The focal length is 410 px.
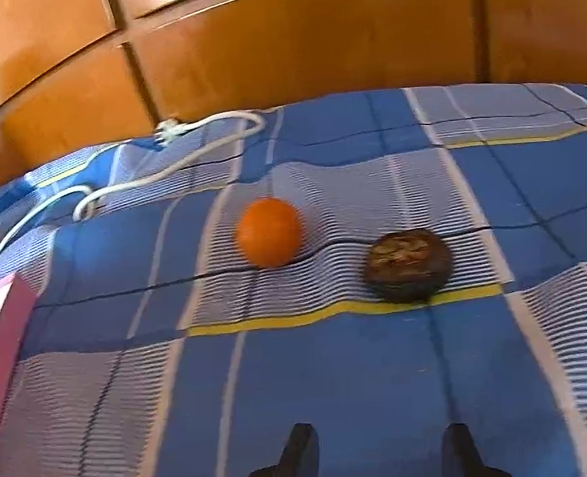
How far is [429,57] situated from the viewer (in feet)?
1.39

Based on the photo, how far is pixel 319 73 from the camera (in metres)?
0.45

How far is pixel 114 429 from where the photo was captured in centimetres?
17.5

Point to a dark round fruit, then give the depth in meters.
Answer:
(407, 264), 0.181 meters

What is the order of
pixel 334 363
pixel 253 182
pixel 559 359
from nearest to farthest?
pixel 559 359, pixel 334 363, pixel 253 182

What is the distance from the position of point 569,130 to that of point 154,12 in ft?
1.46

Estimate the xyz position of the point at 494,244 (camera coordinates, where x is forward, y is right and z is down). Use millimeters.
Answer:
(203, 107, 0)

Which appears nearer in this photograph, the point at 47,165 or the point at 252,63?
the point at 252,63

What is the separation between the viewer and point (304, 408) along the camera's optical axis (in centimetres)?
15.6

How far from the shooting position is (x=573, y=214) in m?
0.20

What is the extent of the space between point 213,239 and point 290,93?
256mm

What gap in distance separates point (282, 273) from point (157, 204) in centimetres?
15.1

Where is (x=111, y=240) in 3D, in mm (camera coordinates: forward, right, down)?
(312, -148, -5)

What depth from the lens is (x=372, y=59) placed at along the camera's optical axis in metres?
0.43

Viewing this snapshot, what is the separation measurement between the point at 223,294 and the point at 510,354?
0.16 meters

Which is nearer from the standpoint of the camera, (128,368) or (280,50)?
(128,368)

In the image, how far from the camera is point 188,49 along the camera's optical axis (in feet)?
1.43

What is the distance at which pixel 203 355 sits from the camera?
197 millimetres
